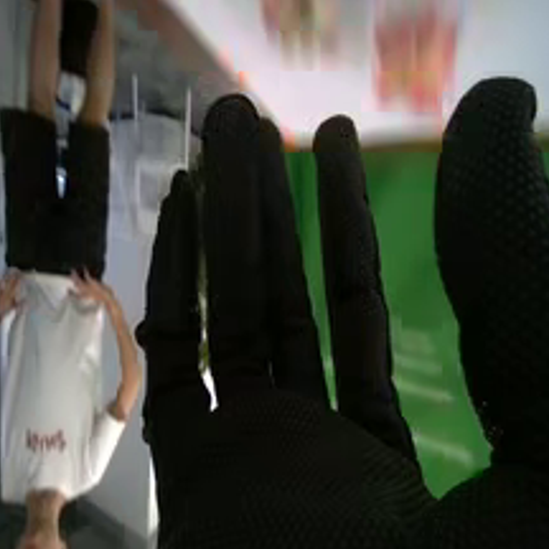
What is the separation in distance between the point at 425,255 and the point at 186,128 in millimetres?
2075

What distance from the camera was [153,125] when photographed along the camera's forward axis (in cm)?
249.8

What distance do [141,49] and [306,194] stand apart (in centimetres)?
160.6

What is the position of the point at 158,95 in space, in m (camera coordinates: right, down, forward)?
(-1.038, -0.907, 2.593)

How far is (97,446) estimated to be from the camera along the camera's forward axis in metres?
1.153

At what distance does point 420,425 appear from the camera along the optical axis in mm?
1069

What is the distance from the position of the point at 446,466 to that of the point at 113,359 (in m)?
2.806

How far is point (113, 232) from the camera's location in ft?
8.900

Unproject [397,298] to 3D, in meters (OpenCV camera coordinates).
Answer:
(0.480, 0.053, 1.103)

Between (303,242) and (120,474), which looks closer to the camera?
(303,242)

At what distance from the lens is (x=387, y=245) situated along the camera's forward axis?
1.117 metres

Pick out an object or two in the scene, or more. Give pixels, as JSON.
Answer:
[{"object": "reddish-pink flower", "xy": [415, 54]}]

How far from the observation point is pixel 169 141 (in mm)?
2513

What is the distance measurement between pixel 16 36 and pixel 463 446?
2337 mm

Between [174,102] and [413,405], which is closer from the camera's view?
[413,405]

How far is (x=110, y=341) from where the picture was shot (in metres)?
2.807

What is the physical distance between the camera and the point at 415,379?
1.076m
